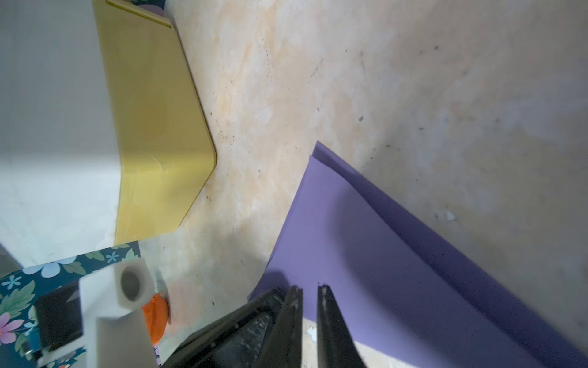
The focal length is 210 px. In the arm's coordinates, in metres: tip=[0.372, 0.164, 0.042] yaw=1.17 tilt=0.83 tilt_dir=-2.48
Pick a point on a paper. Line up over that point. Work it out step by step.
Paper: pixel (382, 254)
Going straight down, the gripper lands at: (342, 270)
Error right in the image ≈ 0.022 m
Error up in the image ≈ 0.016 m
Image right, in the arm's axes = (cos(yaw), sin(yaw)) = (cos(1.17), sin(1.17)) = (0.390, 0.921)
Image up, in the arm's axes = (-sin(yaw), cos(yaw)) = (-0.921, 0.390)
Move = error right × image right + error up × image up = 0.022 × (0.390, 0.921) + 0.016 × (-0.921, 0.390) = (-0.006, 0.027) m
Goal = tip + move = (0.372, 0.164) + (-0.006, 0.027) = (0.366, 0.191) m
Length of the move = √((-0.006)² + 0.027²) = 0.028 m
Lined up already (within 0.02 m)? 0.028 ≥ 0.02, so no
